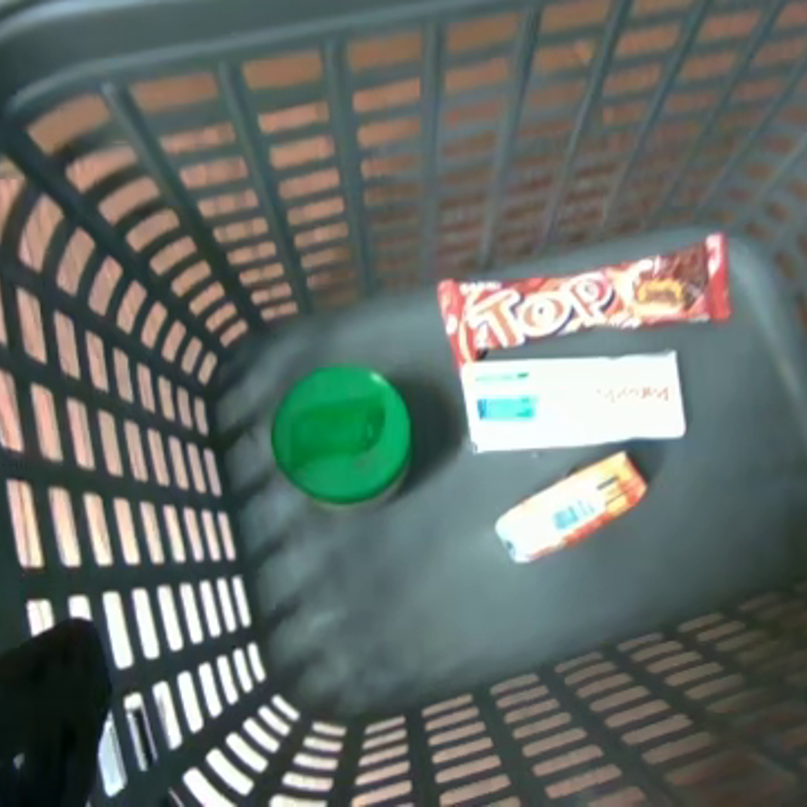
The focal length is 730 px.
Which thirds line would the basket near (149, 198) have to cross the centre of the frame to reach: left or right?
right
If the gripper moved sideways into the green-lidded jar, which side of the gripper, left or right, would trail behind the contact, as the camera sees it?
right
